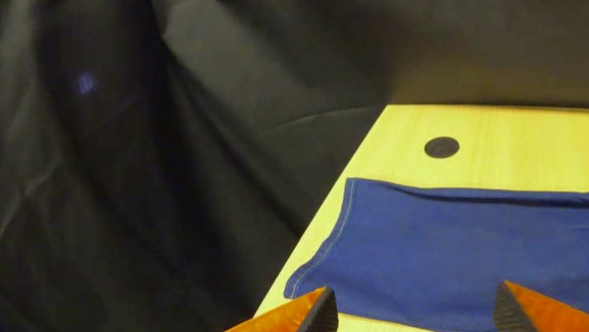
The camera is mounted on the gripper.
Looking at the blue jeans at <572, 257> and the surface at <329, 33>, what sits nearer the lens is the blue jeans at <572, 257>.
The surface at <534, 195> sits 10 inches from the camera.
From where the picture was taken, the surface at <224, 78> is about 26 inches away.
The distance from the camera to the surface at <405, 248> is 12 inches.
Of the surface at <227, 104> and the surface at <489, 215>, the shallower in depth is the surface at <489, 215>.
The surface at <332, 131> has a depth from the camera of 25 inches.
